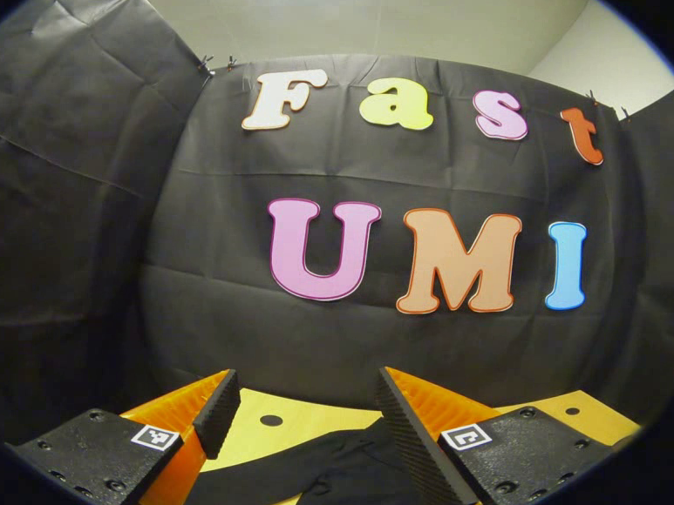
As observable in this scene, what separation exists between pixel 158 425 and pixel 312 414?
2.053ft

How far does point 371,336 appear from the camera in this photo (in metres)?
0.656

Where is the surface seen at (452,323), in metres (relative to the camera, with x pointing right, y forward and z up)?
(0.290, 0.632, -0.203)

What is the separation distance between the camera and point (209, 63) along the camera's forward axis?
1.062 m

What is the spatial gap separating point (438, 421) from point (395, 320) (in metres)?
0.590

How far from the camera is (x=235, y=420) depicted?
1.550 ft

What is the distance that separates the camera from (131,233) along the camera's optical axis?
67.5cm

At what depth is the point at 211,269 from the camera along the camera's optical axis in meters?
0.755

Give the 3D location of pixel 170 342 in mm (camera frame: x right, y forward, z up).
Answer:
(-506, 705, -328)

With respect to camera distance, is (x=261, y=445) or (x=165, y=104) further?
(x=165, y=104)

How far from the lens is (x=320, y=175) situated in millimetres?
775

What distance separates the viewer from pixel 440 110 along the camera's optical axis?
2.475 ft

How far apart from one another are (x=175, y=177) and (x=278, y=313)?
67.7 centimetres

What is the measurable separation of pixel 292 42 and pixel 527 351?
178.2cm

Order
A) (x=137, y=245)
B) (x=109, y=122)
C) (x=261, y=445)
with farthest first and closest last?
1. (x=137, y=245)
2. (x=109, y=122)
3. (x=261, y=445)

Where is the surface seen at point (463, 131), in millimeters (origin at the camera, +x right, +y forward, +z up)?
(405, 723, 420)

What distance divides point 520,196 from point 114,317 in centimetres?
121.9

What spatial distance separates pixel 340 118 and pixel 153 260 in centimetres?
82.0

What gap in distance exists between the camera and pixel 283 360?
0.673 m

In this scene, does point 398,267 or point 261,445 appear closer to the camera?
point 261,445

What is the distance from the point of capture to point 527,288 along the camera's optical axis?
61.6cm

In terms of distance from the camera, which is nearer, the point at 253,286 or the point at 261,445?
the point at 261,445

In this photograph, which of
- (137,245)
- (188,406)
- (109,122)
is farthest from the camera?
(137,245)
